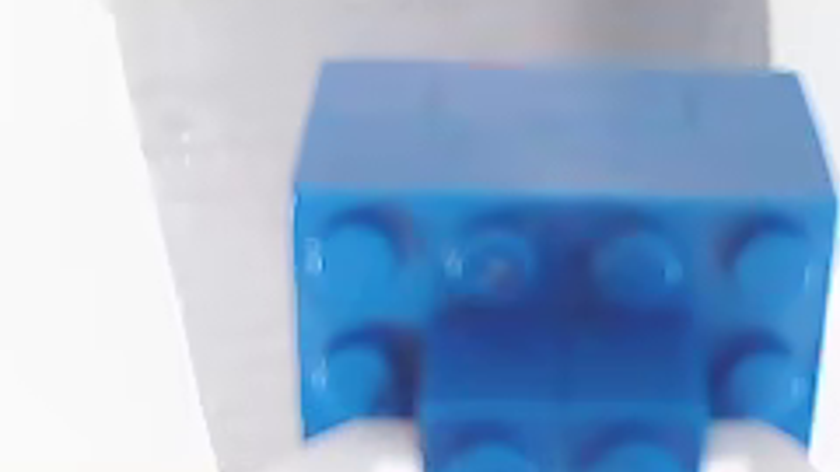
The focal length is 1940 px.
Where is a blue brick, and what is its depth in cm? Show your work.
Location: (565, 267)
Edge pixels: (299, 337), (820, 349)
Size in the image = sqrt((820 - 299)**2 + (349 - 337)**2) = 521 px
True size ~ 3.3 cm
Depth = focal length * true size / size in the image = 1940 * 3.3 / 521 = 12.3 cm
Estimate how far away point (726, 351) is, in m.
0.121
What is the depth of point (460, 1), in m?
0.148
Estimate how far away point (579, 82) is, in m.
0.129
